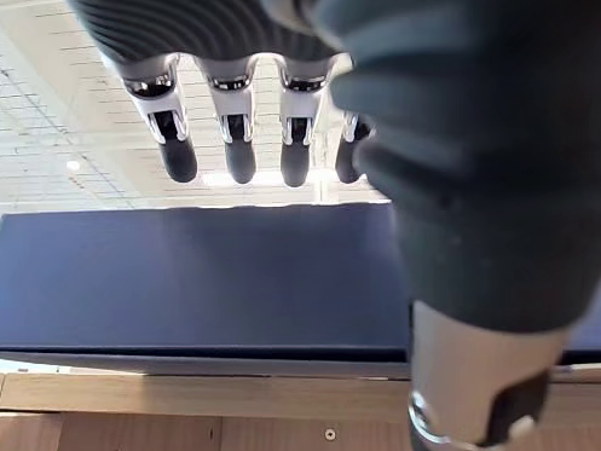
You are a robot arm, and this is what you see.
Question: What's the distance from my viewpoint to point [357, 237], in centimeters? Leave out the unit.
Answer: 13

Question: Point [140, 266] is how far from the camera, in centimeters? Leave out the unit.
Answer: 13

Question: is point [279, 408] nearer to camera compared to point [485, 318]
(Y/N)
Answer: N

Question: 5 cm: is point [192, 29] farther than that from the camera? (Y/N)
Answer: Y

Question: What is the distance between the camera and point [119, 230], in centimeters? Leave out the unit.
Answer: 14

Question: Is distance camera to point [506, 224] smaller than 8 cm? (Y/N)
Answer: Y

